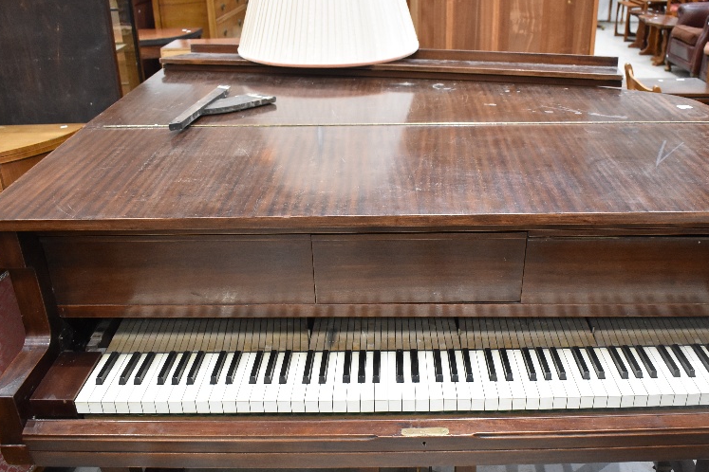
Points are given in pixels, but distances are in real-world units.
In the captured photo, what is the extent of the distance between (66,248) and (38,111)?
208 cm

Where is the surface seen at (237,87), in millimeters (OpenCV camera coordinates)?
(-389, -498, 2360)

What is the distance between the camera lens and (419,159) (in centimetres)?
170

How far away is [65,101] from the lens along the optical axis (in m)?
3.36

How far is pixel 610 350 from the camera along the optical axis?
1.63m

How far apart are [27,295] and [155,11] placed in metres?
5.27

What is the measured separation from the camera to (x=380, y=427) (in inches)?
60.6

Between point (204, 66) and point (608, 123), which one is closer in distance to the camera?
point (608, 123)

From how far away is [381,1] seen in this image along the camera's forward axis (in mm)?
2053

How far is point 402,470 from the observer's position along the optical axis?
6.81ft

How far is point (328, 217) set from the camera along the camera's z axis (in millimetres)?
1436

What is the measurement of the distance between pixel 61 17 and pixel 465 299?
2521 millimetres

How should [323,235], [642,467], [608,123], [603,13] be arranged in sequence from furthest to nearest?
[603,13]
[642,467]
[608,123]
[323,235]

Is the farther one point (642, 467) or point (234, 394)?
point (642, 467)

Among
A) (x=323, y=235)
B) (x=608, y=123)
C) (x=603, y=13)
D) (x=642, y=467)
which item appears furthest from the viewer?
(x=603, y=13)

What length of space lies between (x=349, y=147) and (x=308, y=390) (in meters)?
0.63

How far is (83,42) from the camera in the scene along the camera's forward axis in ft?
10.6

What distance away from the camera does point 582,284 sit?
154 cm

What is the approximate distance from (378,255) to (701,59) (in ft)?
22.0

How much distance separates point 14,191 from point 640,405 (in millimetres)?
1483

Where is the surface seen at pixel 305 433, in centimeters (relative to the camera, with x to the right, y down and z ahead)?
(-11, 44, 155)

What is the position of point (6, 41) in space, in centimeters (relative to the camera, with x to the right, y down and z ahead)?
(-157, -88, 325)

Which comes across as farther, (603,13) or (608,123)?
(603,13)
